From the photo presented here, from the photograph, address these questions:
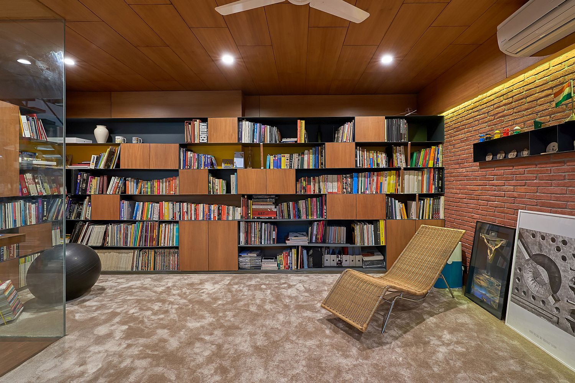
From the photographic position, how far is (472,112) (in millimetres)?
3281

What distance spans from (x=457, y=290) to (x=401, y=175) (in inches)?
63.2

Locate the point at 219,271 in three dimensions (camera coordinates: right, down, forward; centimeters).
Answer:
(-100, 116, 397)

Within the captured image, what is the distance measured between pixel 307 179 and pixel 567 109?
272 cm

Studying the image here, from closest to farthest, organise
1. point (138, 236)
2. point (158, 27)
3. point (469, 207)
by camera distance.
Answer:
point (158, 27), point (469, 207), point (138, 236)

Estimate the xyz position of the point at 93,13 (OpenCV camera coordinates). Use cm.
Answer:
(-161, -147, 225)

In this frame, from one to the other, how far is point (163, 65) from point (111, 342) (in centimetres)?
291

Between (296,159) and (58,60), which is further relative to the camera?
(296,159)

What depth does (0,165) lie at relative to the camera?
1827mm

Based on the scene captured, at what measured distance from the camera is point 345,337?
2.27m

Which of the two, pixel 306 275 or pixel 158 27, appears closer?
pixel 158 27

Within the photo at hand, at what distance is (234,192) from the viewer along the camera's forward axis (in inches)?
157

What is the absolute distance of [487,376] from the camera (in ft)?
5.85

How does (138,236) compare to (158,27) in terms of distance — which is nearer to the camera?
(158,27)

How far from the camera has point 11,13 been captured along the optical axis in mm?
1901

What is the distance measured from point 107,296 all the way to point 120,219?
1.18m

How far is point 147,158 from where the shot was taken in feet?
12.9

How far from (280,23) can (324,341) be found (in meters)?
2.72

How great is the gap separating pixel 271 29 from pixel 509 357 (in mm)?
3245

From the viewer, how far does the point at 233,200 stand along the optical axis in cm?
430

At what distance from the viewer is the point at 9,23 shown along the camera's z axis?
189 centimetres

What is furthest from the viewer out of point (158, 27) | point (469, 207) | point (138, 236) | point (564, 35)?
point (138, 236)

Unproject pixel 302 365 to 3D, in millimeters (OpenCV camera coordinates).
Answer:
(103, 1223, 1909)
